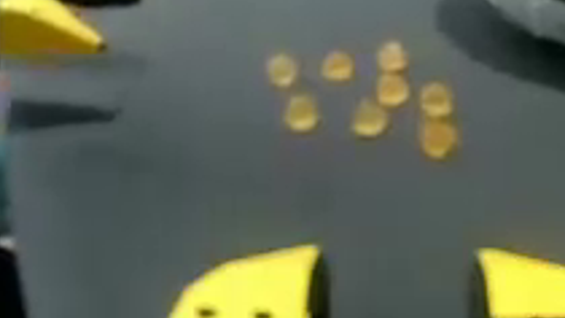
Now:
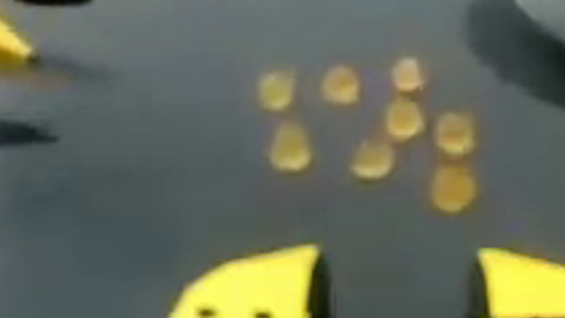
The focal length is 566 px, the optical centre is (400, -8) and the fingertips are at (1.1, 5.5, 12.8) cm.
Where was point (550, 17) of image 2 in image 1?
[511, 5]
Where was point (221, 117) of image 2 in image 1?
[237, 94]
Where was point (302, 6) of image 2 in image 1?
[295, 5]
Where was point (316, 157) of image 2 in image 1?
[322, 119]
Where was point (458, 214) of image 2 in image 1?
[443, 159]
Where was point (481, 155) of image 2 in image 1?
[460, 115]
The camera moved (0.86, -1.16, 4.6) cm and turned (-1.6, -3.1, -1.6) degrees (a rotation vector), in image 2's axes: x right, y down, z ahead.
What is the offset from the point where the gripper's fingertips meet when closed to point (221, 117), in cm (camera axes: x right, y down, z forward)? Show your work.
Match in image 1: (237, 94)
Lens distortion: significant, but it mostly cancels in the depth
Without the rotation = (237, 94) rotated by (1.6, 3.1, 1.6) degrees = (268, 72)
Shift in x = 268 − 221 = 47 px
Pixels from centre = 268 − 400 = -132 px
Depth = (focal length × move right − pixels from centre × move ahead) ÷ shift = (566 × 0.86 − (-132) × 4.6) ÷ 47 = (486.76 − (-607.2)) ÷ 47 = 1093.96 ÷ 47 = 23.3 cm
Right of the camera ≈ -7.7 cm
Down from the camera ≈ 5.4 cm
Offset = (right, down, depth) − fingertips = (-7.7, 5.4, 23.3) − (1.1, 5.5, 12.8) = (-8.8, -0.1, 10.5) cm
Between the fingers? no
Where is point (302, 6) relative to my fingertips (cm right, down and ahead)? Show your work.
Match in image 1: (295, 5)
Lens distortion: small
Without the rotation = (295, 5) rotated by (1.6, 3.1, 1.6) degrees = (326, -13)
Shift in x = 326 − 302 = 24 px
Pixels from centre = 326 − 400 = -74 px
Depth = (focal length × move right − pixels from centre × move ahead) ÷ shift = (566 × 0.86 − (-74) × 4.6) ÷ 24 = (486.76 − (-340.4)) ÷ 24 = 827.16 ÷ 24 = 34.5 cm
Right of the camera = (x − centre x) × depth ÷ focal length = (302 − 400) × 34.5 ÷ 566 = -6.0 cm
Down from the camera = (y − centre y) × depth ÷ focal length = (6 − (-8)) × 34.5 ÷ 566 = 0.9 cm
Offset = (right, down, depth) − fingertips = (-6.0, 0.9, 34.5) − (1.1, 5.5, 12.8) = (-7.1, -4.6, 21.7) cm
Between the fingers? no
